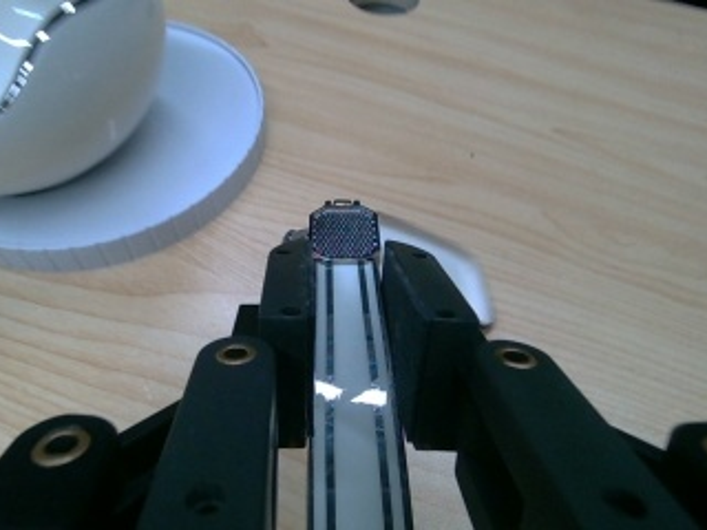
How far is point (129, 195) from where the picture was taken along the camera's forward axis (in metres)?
0.196

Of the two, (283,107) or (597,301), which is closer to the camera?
(597,301)

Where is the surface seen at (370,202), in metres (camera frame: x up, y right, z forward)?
(0.029, 0.007, 0.226)

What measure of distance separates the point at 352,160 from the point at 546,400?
0.190 meters

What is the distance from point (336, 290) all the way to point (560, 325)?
125 millimetres

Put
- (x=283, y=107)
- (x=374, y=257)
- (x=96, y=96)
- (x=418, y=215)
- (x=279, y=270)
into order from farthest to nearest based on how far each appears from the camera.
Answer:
1. (x=283, y=107)
2. (x=418, y=215)
3. (x=96, y=96)
4. (x=374, y=257)
5. (x=279, y=270)

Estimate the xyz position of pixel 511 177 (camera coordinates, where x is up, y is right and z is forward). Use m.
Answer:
(0.043, 0.077, 0.244)

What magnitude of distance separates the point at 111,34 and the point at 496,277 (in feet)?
0.563

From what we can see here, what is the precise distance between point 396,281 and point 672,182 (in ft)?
0.734

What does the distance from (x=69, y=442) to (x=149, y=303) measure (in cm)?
13.5

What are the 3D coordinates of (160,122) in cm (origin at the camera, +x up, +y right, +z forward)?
(6.8, -9.3, 22.2)

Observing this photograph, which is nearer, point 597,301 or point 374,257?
point 374,257

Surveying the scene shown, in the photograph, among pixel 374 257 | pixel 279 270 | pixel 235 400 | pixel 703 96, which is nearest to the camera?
pixel 235 400

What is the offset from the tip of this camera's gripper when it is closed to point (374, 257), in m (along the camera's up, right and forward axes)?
(0.008, 0.007, 0.010)

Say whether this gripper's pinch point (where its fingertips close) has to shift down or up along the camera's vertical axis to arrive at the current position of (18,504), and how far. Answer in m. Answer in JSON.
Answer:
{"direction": "down", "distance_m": 0.019}

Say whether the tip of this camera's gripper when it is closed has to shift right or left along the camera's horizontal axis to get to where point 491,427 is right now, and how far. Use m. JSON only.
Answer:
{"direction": "right", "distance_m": 0.020}

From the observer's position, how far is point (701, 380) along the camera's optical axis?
0.193 metres

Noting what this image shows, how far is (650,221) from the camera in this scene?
23.7cm

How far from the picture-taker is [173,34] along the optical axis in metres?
0.263

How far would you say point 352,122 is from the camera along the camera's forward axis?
25.6cm

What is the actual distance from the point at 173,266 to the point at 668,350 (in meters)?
0.201

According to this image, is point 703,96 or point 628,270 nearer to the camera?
point 628,270

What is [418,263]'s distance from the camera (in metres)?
0.097

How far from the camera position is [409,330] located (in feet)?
0.275

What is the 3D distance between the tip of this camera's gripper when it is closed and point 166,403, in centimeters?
9.2

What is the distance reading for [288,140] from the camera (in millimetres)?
243

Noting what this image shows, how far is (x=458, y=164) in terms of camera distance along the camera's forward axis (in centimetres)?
24.5
